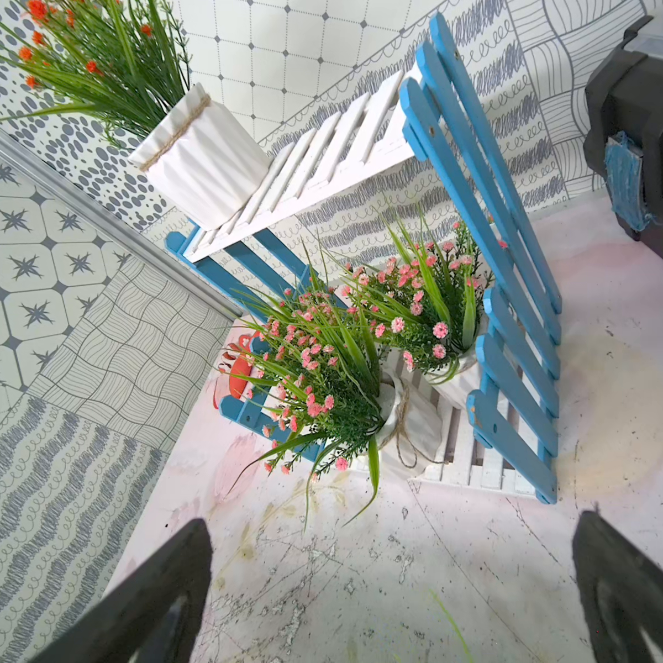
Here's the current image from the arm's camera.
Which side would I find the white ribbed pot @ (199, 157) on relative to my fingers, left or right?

left

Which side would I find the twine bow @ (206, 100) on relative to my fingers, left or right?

left

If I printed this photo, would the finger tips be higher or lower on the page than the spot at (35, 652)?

higher

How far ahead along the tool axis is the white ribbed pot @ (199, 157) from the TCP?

255 millimetres

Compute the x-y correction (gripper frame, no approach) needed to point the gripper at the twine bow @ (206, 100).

left: 148 millimetres / up: 105 millimetres

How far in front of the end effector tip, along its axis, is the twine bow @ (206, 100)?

278 millimetres

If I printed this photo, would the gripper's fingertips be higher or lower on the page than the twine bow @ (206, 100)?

lower

